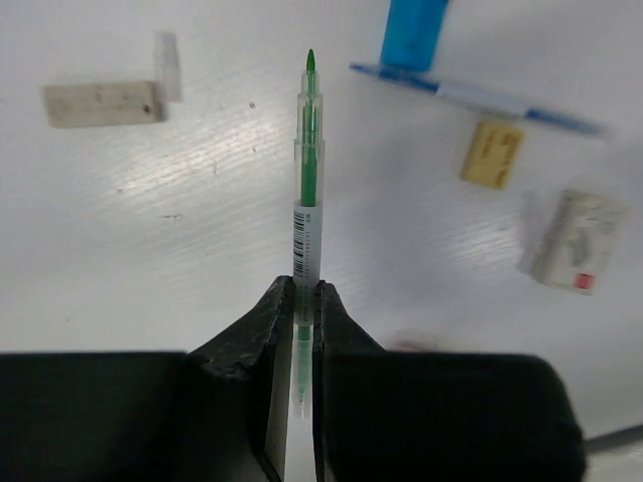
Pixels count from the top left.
Query: The spot at (30, 338) or the spot at (521, 75), which one's closer?
Result: The spot at (521, 75).
Query: is the spot at (503, 80) behind the spot at (186, 301) depth-wise
Result: No.
Query: Give the depth of the spot at (451, 258) relative to the camera.
Result: Approximately 232 mm.
Query: Give the depth of the spot at (592, 283) relative to the camera.
Result: Approximately 221 mm.
Query: Give me the depth of the spot at (115, 259).
Result: Approximately 228 mm.
Query: How far does the spot at (115, 259) sit from the spot at (503, 80)?
Result: Approximately 236 mm.
